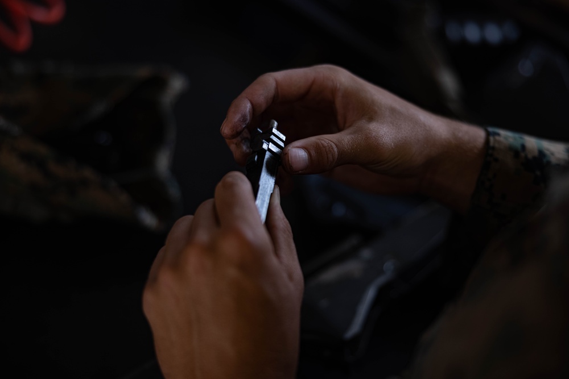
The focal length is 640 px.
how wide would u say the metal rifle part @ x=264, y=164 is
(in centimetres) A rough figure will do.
About 2 centimetres

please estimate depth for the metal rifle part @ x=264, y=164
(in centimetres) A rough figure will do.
About 42 centimetres

